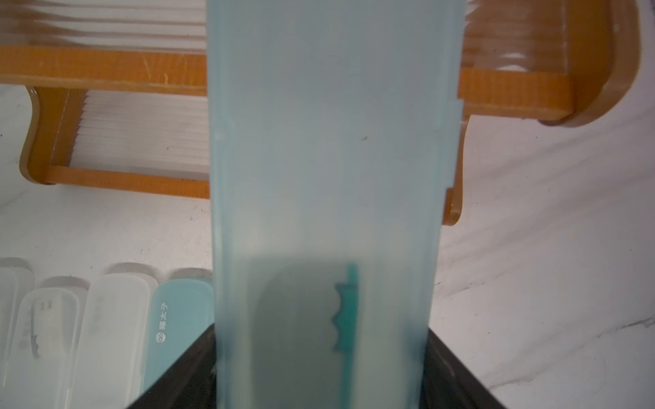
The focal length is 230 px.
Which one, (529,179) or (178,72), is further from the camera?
(529,179)

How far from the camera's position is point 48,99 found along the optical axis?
0.278 metres

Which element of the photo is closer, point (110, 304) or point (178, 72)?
point (178, 72)

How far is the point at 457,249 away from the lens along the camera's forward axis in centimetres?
25.8

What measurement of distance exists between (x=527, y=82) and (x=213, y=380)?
0.190 metres

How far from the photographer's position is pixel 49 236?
0.287 m

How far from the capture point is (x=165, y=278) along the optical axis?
0.274 metres

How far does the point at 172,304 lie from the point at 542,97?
13.93 inches

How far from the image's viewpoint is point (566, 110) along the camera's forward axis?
0.116 metres

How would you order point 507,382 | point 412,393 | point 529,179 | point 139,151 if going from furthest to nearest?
point 139,151 → point 529,179 → point 507,382 → point 412,393

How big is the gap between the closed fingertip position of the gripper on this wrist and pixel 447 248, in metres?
0.217

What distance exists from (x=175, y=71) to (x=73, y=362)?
1.109 ft

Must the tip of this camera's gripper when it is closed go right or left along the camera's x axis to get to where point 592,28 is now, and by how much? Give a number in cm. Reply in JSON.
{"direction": "right", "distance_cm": 13.4}

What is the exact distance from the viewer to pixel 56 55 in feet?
0.450

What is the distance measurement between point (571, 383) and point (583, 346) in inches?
1.48

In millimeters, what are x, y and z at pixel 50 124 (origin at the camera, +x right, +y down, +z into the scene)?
(-333, -93, 282)

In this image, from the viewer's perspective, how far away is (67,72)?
0.444 feet

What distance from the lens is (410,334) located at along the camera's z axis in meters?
0.073

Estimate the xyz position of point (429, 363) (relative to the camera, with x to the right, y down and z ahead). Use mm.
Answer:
(37, 50, 77)

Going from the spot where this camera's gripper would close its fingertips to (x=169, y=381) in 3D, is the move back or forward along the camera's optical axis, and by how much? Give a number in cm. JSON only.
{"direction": "back", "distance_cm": 3.1}

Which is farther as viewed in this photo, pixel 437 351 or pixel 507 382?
pixel 507 382

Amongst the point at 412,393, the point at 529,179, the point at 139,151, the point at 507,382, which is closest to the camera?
the point at 412,393

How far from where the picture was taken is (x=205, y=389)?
75 mm

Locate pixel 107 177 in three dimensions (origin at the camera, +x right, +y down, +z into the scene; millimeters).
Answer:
(-257, -31, 276)

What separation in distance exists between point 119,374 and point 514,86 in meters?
0.426

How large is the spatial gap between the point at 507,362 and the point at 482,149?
21.7 cm

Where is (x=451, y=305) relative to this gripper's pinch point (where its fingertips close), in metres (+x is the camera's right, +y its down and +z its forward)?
(0.143, 0.052, 0.155)
